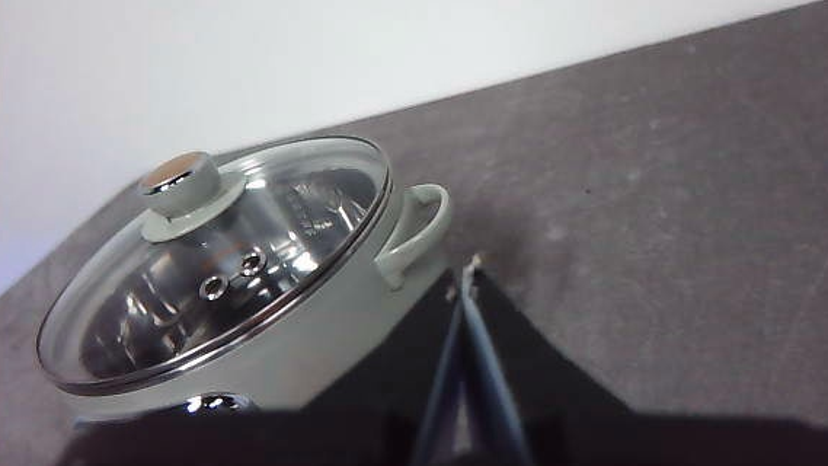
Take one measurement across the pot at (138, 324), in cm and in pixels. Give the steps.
Real size ≈ 27.0 cm
Opposite edges: (67, 286), (447, 265)
Apparent size = √((447 − 67)² + (286 − 265)²) = 381 px
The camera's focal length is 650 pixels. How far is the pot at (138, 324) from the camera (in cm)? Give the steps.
Distance from the camera = focal length × real size / apparent size = 650 × 27.0 / 381 = 46.1 cm
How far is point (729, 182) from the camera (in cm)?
50.5
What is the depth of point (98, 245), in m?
0.887
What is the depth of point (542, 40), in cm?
81.7
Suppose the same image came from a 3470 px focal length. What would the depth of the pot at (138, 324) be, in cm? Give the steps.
Distance from the camera = focal length × real size / apparent size = 3470 × 27.0 / 381 = 245.9 cm
